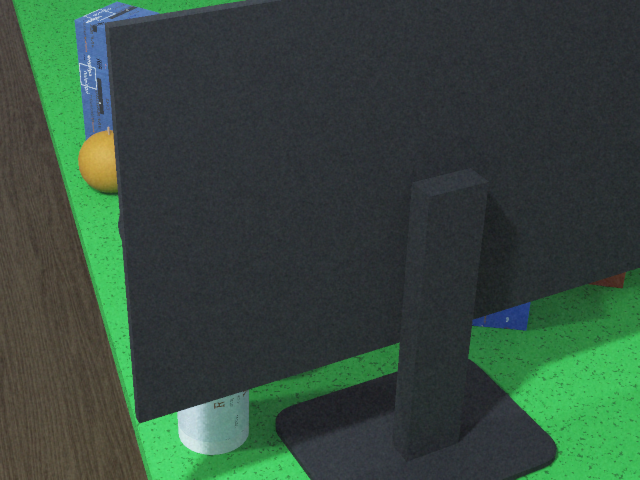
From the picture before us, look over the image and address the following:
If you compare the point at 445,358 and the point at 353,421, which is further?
the point at 353,421

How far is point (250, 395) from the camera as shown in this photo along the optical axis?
1.10 meters

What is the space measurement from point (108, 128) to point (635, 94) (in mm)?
676

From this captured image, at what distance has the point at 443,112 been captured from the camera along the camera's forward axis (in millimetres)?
875

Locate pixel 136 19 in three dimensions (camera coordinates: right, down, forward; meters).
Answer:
(-0.115, -0.139, 0.722)

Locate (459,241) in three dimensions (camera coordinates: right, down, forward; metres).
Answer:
(0.111, 0.001, 0.913)

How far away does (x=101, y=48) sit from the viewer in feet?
4.60

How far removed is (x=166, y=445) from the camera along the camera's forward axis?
1042 millimetres

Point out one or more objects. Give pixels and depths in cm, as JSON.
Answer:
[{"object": "monitor", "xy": [368, 208], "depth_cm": 88.6}]

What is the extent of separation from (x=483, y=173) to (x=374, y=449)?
275 mm

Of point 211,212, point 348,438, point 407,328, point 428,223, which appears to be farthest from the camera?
point 348,438

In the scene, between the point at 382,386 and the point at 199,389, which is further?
the point at 382,386

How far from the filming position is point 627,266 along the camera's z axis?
1076 mm

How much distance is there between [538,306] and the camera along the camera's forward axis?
48.93 inches

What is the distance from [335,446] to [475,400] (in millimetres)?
150

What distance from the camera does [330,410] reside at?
1073 mm

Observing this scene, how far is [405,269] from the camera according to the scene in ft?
3.07

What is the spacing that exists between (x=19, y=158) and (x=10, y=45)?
0.83 metres
